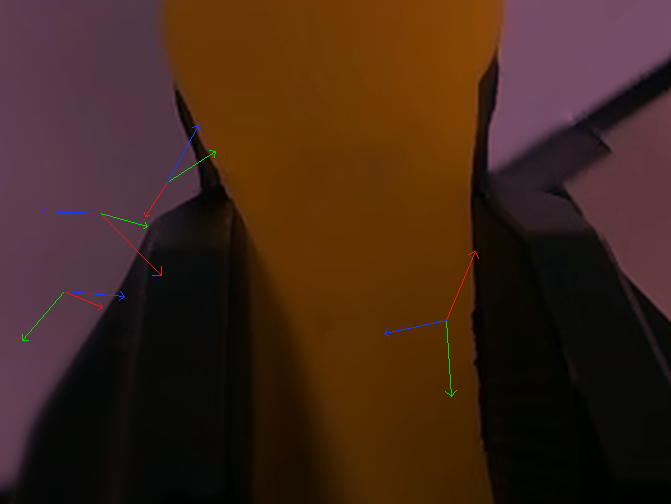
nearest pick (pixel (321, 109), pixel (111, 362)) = pixel (111, 362)
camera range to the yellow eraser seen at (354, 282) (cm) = 9
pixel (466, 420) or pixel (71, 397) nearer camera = pixel (71, 397)
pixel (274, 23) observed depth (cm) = 9
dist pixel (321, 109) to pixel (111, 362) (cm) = 3
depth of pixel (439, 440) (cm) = 9
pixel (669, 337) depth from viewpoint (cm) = 7
